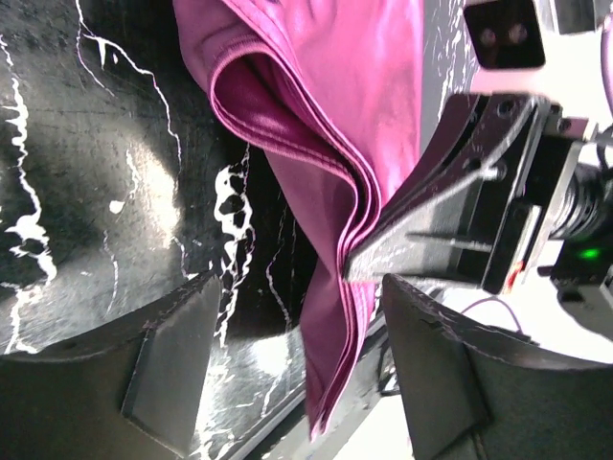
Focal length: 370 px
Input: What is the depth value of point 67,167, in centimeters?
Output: Roughly 13.4 centimeters.
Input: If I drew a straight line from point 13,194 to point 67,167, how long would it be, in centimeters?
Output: roughly 1.9 centimeters
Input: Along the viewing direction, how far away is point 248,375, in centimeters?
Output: It's about 25.8 centimeters away.
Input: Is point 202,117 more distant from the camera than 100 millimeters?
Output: yes
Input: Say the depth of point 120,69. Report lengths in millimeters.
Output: I'd say 138 millimeters.
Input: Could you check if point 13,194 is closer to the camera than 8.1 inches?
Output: yes
